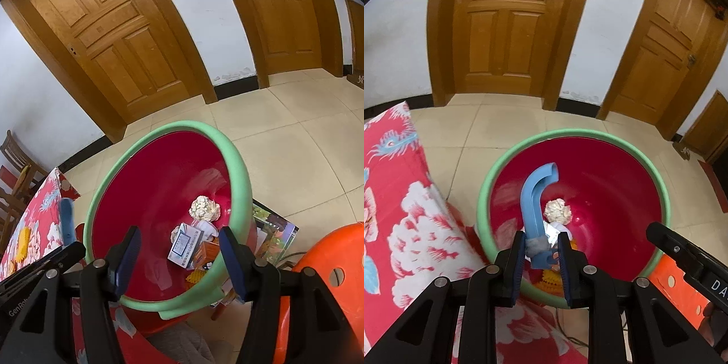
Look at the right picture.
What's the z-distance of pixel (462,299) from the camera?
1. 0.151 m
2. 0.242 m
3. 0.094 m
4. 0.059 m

4. 0.059 m

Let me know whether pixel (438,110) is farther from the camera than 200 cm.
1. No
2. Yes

1. No

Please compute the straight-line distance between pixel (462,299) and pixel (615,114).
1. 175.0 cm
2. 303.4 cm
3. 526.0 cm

1. 175.0 cm

